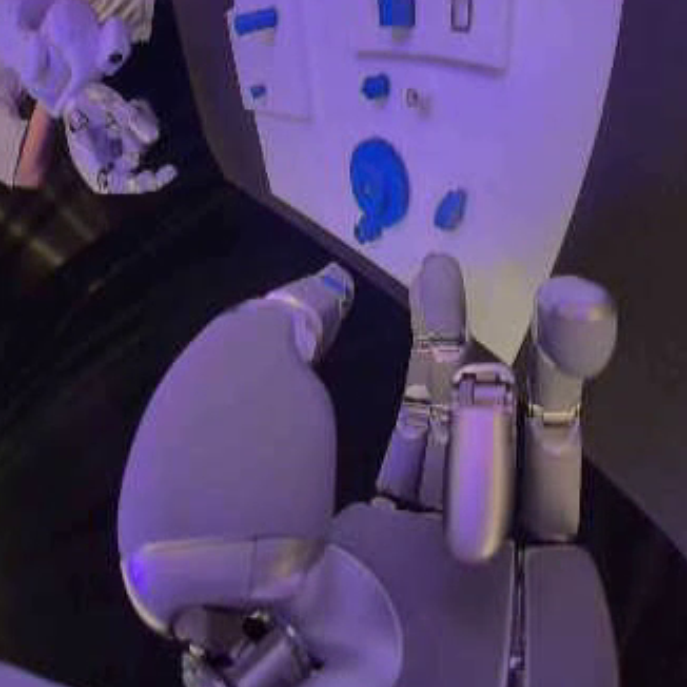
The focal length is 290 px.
Prompt: depth check: the point at (x=386, y=281) vs the point at (x=296, y=43), which is farther
Response: point at (x=386, y=281)

Prompt: How far off is the point at (x=504, y=270) from the point at (x=386, y=281) in centimetres? Leave out the unit.
Response: 14.0

Prompt: Is the point at (x=504, y=270) nearer to the camera than the point at (x=262, y=38), or the other way round?
Response: point at (x=504, y=270)

Prompt: What's the range from the camera to the point at (x=595, y=264) in centimetres? Leave out the unit.
Response: 11.9

